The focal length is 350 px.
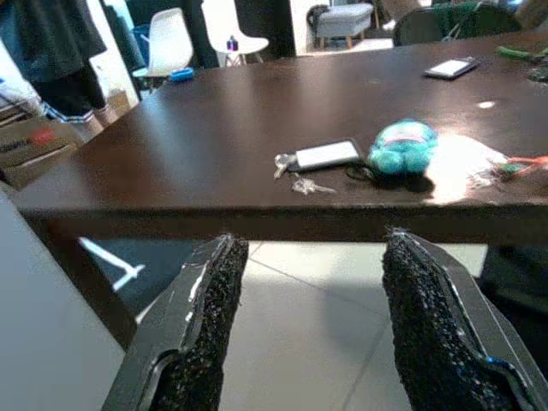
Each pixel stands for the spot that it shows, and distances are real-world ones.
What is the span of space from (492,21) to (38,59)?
153.5 cm

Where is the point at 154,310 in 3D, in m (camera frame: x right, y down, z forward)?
(-0.026, 0.022, 0.074)

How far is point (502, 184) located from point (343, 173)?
0.546ft

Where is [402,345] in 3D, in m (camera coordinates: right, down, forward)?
(0.033, 0.037, 0.091)

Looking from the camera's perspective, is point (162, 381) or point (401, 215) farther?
point (401, 215)

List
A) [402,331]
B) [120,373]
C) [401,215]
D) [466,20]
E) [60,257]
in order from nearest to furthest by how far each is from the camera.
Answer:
[120,373]
[402,331]
[401,215]
[60,257]
[466,20]

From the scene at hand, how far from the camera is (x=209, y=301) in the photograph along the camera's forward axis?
0.079 metres

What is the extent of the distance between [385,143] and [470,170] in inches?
3.79

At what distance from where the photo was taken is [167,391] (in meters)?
0.062

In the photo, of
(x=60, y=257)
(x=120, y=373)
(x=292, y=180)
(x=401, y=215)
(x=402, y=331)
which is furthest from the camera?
(x=60, y=257)

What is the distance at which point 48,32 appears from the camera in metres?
1.202

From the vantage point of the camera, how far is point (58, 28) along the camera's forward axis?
1.239 meters

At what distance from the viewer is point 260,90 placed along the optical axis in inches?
32.56

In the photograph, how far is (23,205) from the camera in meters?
0.492

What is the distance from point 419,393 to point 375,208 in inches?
11.68

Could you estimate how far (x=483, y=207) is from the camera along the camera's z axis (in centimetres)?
34.0

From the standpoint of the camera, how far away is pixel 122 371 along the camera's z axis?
62 mm

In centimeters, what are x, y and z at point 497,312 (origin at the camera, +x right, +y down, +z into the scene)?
(4.4, 2.2, 7.0)

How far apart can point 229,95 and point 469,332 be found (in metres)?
0.831

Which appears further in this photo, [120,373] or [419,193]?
[419,193]

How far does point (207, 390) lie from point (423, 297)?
5.1cm

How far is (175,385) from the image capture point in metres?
0.063

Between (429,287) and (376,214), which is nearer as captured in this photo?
(429,287)
